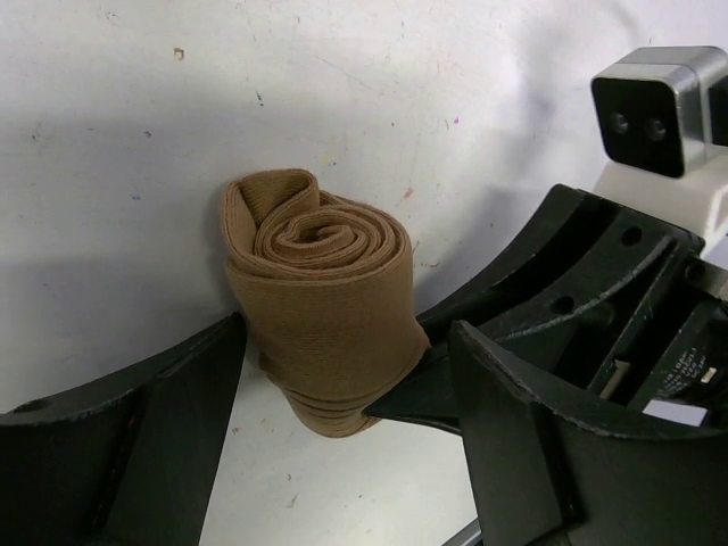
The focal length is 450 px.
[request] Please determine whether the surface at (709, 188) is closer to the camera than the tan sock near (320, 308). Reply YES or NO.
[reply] NO
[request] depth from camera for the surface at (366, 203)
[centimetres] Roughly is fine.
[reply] 18 cm
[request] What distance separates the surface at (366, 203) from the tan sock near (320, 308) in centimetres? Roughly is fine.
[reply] 7 cm
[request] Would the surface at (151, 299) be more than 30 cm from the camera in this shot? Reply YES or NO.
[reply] NO
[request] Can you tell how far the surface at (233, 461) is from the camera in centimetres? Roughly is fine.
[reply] 17 cm
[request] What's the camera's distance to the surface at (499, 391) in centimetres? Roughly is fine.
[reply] 10 cm
